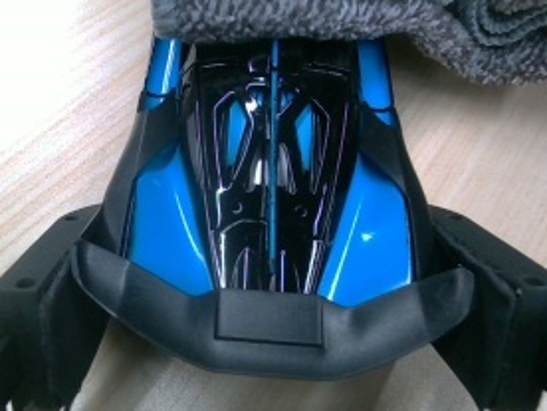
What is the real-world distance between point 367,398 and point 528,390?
0.037m

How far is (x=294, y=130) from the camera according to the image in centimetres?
8.3

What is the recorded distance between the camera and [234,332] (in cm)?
6.2

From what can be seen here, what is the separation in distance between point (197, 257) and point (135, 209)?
0.015 m

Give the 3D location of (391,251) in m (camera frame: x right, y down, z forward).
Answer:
(0.020, 0.008, 0.077)

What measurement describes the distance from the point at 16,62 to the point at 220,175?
0.105m

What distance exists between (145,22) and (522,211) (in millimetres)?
136

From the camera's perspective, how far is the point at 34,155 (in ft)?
0.387

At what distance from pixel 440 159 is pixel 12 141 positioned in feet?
0.419

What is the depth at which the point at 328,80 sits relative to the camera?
9.0 centimetres

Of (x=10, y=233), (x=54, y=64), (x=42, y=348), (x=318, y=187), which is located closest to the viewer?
(x=42, y=348)

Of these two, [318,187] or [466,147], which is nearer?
[318,187]

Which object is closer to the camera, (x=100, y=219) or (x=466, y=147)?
(x=100, y=219)

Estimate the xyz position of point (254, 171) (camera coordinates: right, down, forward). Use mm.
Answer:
(-4, -6, 79)

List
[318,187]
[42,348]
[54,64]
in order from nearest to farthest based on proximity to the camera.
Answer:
[42,348] < [318,187] < [54,64]

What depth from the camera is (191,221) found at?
2.97 inches

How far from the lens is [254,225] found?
0.246 ft

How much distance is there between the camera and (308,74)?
0.089 meters

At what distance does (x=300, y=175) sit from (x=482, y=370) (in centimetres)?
4.3

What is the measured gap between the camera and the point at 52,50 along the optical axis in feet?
0.458

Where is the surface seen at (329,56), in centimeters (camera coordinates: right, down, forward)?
(1.1, -3.1, 9.2)

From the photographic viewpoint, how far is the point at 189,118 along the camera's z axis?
8.4 centimetres

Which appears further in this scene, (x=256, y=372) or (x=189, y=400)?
(x=189, y=400)
